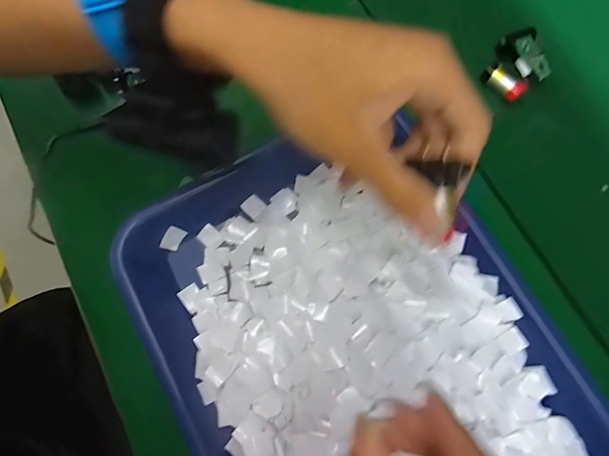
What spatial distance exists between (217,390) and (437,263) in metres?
0.18

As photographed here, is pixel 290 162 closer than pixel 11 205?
Yes

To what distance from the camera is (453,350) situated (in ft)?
0.86

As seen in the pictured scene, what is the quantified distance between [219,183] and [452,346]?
20.7 centimetres

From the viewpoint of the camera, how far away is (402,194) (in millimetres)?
178

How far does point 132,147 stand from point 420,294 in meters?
0.28

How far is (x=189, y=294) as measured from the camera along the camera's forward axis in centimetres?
30.1

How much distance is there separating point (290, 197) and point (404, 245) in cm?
9.9

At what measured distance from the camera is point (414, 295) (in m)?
0.28

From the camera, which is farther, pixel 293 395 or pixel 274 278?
pixel 274 278

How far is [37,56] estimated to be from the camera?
226 millimetres

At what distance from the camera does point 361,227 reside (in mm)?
303

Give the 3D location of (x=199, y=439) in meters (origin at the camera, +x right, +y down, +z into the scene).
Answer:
(-0.070, 0.140, 0.254)

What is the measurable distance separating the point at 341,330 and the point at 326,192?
111 mm

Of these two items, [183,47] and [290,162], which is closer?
[183,47]

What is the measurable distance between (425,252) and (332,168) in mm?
101

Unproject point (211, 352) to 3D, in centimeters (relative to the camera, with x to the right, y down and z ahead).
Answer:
(-6.9, 9.3, 28.4)

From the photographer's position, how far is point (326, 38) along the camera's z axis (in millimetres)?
167

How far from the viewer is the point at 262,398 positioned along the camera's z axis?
0.896ft

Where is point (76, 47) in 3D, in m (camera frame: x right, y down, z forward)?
(-0.125, -0.099, 0.210)

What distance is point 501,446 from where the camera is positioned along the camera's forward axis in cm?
26.0

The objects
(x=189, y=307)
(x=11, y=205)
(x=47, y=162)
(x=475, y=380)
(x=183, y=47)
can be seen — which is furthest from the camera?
(x=11, y=205)

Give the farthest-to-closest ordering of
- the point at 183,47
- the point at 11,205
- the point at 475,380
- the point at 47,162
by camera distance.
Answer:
the point at 11,205, the point at 47,162, the point at 475,380, the point at 183,47
